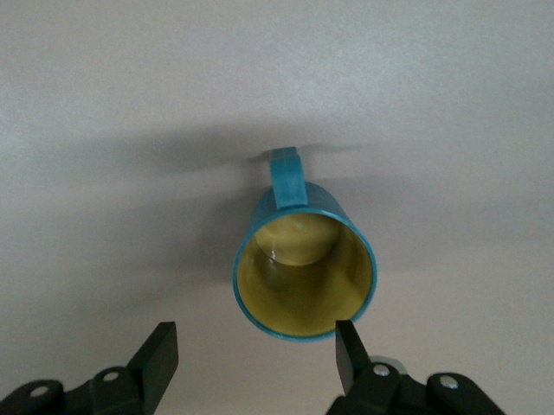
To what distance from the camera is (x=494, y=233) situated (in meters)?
0.27

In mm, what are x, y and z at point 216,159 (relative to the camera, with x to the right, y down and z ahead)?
(-48, -38, 260)

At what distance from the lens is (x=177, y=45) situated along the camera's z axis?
9.32 inches

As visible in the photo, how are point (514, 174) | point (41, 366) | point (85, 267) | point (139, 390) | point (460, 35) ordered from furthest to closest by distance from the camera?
1. point (41, 366)
2. point (85, 267)
3. point (514, 174)
4. point (460, 35)
5. point (139, 390)

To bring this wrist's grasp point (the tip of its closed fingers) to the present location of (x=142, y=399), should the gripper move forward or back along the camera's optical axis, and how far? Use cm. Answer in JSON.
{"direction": "back", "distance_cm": 5.0}

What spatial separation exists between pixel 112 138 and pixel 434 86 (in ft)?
0.80

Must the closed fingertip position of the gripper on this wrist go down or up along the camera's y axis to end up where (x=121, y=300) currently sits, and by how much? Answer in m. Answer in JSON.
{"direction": "down", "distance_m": 0.022}

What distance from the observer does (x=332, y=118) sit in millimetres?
250

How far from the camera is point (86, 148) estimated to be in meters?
0.26

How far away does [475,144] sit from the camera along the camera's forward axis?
25.3 centimetres

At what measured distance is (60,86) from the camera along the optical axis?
24.6 cm

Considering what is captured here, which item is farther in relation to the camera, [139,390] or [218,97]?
[218,97]

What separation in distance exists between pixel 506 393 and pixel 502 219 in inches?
7.13

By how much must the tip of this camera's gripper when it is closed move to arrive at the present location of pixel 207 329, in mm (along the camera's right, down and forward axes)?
(-55, 51, 140)

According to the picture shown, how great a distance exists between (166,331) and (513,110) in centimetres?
27.5

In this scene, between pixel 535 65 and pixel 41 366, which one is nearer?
pixel 535 65

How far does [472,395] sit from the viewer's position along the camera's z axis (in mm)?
95

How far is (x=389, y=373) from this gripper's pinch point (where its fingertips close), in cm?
7.3

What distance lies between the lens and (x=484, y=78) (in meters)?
0.24

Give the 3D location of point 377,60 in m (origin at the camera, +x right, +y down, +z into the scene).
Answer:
(0.070, -0.106, 0.238)

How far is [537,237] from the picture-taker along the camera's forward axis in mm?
274

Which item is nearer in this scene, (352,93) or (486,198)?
(352,93)

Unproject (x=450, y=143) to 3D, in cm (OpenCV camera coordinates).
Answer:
(13.1, -5.0, 25.4)

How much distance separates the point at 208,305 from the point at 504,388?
293 mm

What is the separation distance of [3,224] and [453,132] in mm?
370

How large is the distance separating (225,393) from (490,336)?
0.834 feet

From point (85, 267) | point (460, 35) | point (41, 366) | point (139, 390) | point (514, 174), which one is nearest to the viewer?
point (139, 390)
